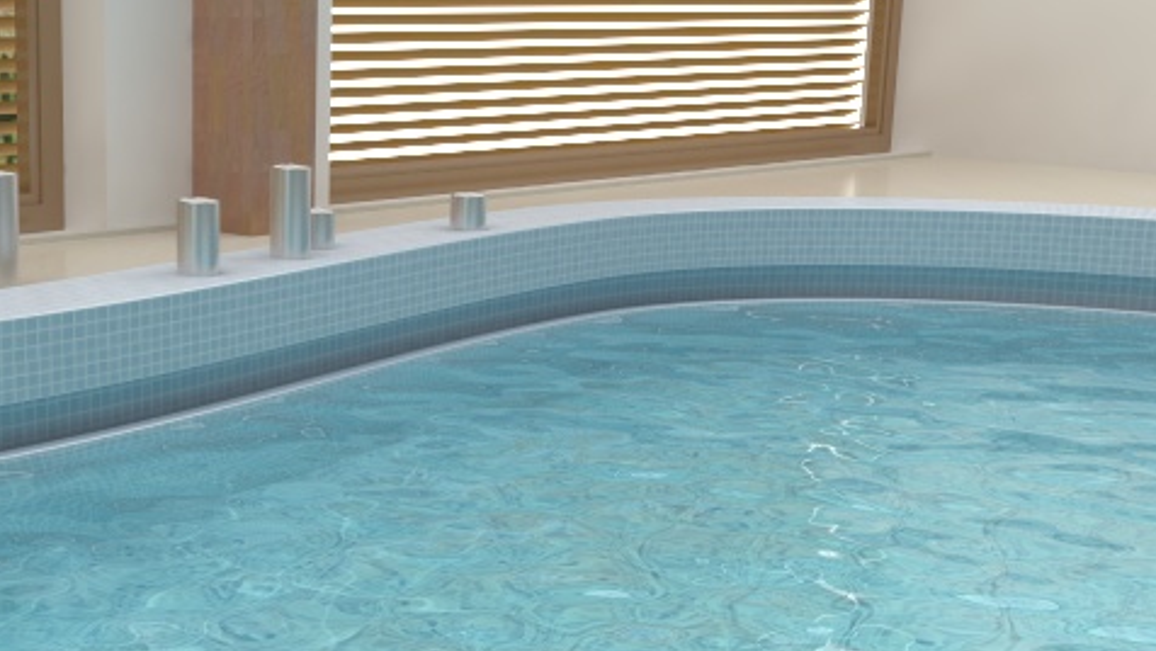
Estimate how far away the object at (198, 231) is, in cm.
575.3
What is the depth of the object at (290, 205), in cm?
609.3
